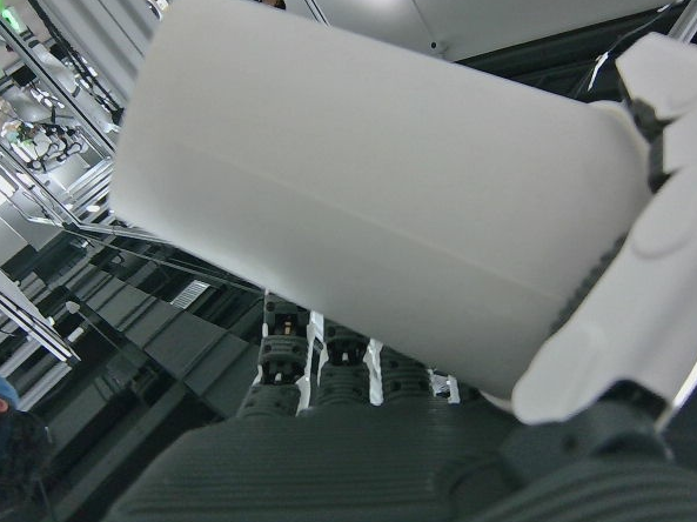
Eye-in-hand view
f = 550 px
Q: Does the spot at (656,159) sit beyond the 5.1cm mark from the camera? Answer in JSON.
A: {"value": true}
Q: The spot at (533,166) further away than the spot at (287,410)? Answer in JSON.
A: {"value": false}
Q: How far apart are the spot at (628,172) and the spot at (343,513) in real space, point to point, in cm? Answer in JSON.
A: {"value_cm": 8.0}
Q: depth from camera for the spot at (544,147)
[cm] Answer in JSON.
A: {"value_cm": 10.4}
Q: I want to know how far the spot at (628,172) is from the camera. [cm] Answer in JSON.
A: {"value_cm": 10.4}
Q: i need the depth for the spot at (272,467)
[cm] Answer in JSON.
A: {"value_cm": 9.1}
